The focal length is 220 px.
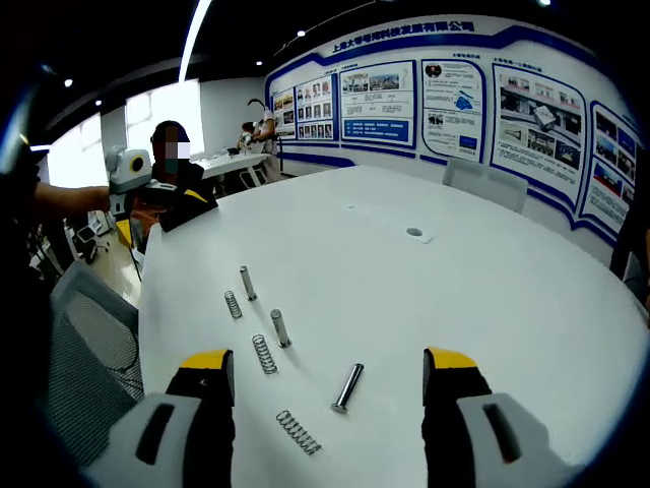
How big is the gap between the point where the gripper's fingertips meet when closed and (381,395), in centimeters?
11.6

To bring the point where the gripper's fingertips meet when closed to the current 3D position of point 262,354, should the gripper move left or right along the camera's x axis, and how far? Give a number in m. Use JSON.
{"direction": "left", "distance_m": 0.083}

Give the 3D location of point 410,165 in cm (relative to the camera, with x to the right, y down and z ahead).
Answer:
(92.3, -97.4, 214.9)

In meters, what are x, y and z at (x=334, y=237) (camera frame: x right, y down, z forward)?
(0.013, -0.032, 0.468)

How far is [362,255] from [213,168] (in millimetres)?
2109

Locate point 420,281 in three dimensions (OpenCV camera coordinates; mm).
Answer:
(155, 49, 335)

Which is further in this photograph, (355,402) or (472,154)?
(472,154)

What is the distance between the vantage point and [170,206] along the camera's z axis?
0.944 feet

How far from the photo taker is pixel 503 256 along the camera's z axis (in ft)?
1.244

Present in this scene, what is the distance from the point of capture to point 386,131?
218.0cm

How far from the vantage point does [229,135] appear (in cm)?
382.7

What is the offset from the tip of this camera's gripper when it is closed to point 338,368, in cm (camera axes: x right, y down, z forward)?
(0.7, 6.9, 9.0)

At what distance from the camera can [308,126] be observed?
3.207 m

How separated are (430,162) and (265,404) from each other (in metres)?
2.371

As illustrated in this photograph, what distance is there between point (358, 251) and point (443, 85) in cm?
215.8

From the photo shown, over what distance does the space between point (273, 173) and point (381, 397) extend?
2765 mm

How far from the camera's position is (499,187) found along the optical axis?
69.2cm

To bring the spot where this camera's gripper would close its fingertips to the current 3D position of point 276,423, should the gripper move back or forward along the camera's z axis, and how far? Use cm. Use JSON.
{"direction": "forward", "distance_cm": 3.2}

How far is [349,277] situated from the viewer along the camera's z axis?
0.353m

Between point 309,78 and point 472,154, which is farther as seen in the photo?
point 309,78

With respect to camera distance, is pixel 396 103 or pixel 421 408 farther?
pixel 396 103

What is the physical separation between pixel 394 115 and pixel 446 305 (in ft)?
7.961

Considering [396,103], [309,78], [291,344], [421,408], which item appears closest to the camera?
[421,408]

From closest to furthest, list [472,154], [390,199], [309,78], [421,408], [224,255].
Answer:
[421,408]
[224,255]
[390,199]
[472,154]
[309,78]

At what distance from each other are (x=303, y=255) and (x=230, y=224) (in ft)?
0.940

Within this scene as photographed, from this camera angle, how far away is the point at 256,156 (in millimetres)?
2130

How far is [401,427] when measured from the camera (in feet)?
0.484
